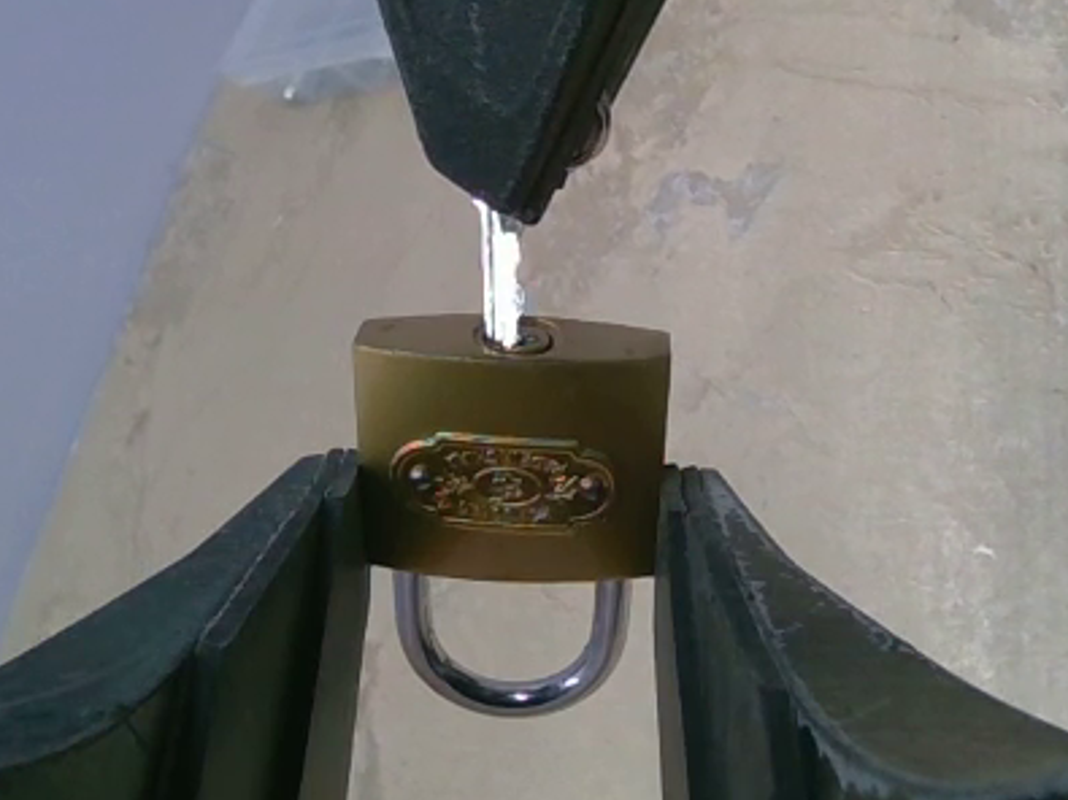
Prompt: Is the breadth of the brass padlock smaller than 0.66 inches?
Response: No.

Prompt: distance from camera to the brass padlock? Round it.
Response: Around 5 inches.

